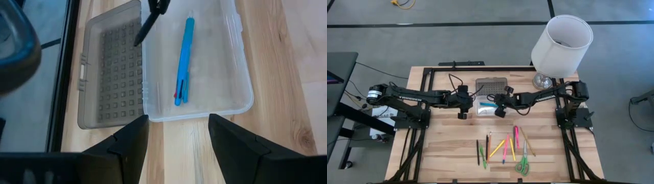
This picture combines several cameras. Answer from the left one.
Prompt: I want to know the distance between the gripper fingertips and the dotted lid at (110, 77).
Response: roughly 9.2 inches

